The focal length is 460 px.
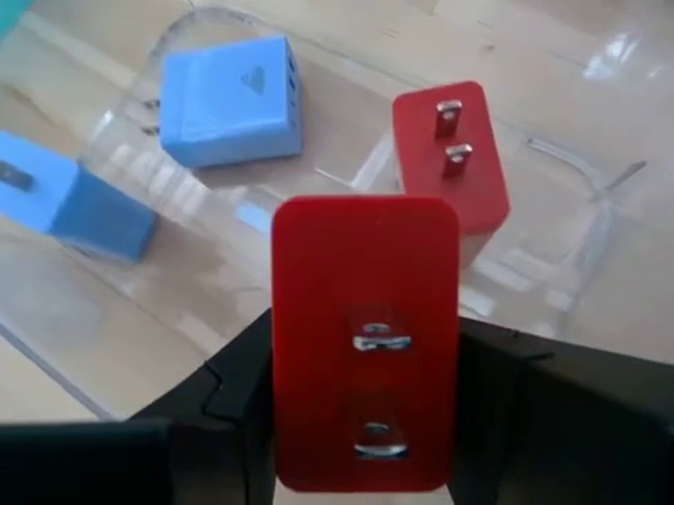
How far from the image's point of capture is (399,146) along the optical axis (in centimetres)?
13.6

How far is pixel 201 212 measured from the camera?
20.8 centimetres

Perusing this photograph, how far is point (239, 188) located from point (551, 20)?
15.7cm

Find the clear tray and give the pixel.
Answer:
(42, 303)

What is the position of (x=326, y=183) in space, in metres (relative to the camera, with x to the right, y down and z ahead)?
(-0.005, -0.031, 0.202)

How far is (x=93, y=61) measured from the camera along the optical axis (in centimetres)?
23.8

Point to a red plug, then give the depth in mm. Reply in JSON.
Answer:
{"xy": [367, 337], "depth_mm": 70}

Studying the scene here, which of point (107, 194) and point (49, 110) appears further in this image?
point (49, 110)

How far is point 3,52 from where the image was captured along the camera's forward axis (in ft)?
0.821

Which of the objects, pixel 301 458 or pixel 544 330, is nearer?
pixel 301 458

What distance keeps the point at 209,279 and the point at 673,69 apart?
8.31 inches

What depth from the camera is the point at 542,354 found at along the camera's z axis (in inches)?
2.61

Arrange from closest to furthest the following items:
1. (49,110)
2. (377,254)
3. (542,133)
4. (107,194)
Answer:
(377,254)
(107,194)
(542,133)
(49,110)

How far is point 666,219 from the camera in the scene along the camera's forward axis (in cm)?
18.0

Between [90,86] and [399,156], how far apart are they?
0.191 m

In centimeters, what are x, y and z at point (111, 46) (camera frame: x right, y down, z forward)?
(-12.3, -11.2, 23.9)

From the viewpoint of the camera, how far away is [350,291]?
0.070 meters

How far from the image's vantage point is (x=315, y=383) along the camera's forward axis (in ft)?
0.237

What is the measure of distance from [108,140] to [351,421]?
0.210m
